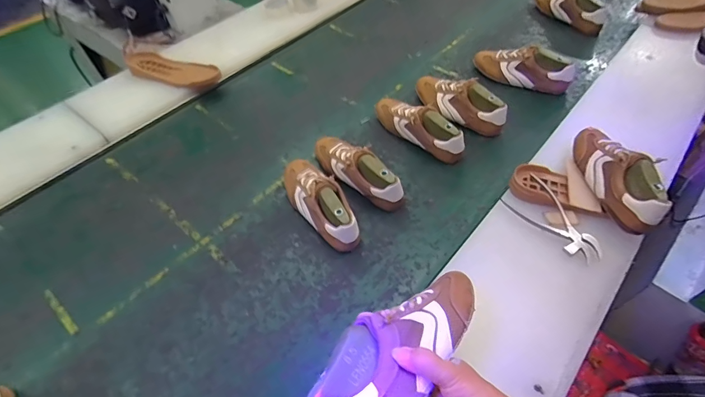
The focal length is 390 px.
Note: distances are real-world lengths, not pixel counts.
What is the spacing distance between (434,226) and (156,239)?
22.91 inches

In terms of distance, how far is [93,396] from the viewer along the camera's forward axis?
63.2cm

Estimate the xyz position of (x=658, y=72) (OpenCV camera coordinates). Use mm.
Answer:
(815, -336, 1000)

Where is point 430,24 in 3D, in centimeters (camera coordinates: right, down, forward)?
(27.1, -59.5, 133.2)

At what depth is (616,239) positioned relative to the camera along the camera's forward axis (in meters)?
0.657

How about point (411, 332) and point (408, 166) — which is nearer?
point (411, 332)

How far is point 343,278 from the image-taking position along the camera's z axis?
73.5 cm

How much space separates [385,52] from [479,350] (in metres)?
0.992

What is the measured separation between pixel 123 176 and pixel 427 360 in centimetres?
88.5

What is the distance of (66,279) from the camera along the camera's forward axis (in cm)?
77.3

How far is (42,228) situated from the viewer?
852 mm

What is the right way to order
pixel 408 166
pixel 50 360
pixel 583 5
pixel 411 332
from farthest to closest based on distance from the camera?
pixel 583 5 > pixel 408 166 > pixel 50 360 > pixel 411 332

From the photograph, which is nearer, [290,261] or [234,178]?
[290,261]

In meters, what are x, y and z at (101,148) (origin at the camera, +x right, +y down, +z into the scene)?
(-0.637, -0.127, 1.017)

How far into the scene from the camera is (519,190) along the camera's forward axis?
0.752 m

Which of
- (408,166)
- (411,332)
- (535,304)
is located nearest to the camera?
(411,332)

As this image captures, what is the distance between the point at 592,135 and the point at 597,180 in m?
0.113

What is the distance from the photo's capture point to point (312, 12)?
4.529 feet

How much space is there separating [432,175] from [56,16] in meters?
1.764

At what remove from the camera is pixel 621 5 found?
1.411 metres

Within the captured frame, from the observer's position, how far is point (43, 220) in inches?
34.06

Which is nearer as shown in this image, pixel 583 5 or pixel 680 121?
pixel 680 121

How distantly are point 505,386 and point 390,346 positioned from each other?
0.903ft
